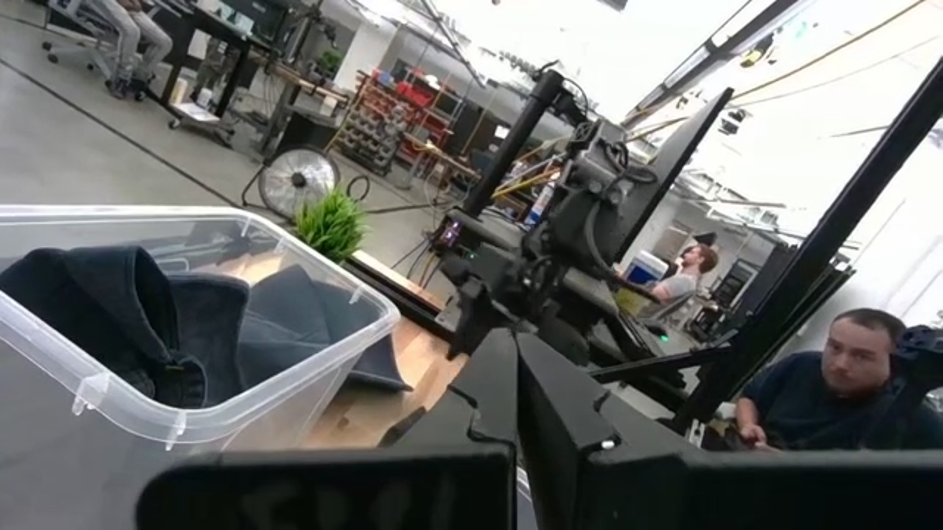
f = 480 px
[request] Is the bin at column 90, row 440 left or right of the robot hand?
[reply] Left.
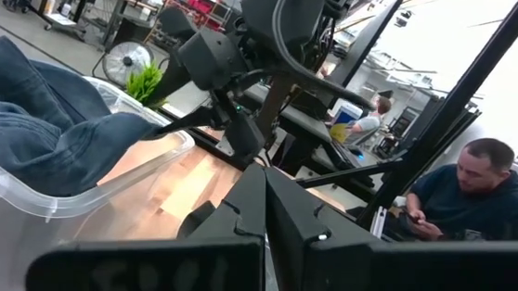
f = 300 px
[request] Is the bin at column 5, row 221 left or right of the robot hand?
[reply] Left.
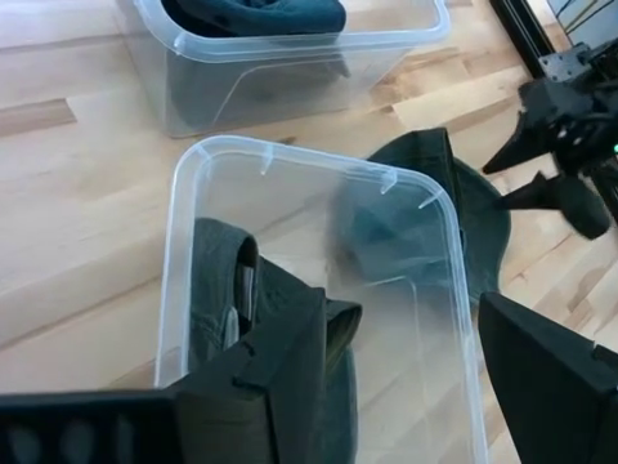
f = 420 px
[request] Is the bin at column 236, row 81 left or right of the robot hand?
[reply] Left.
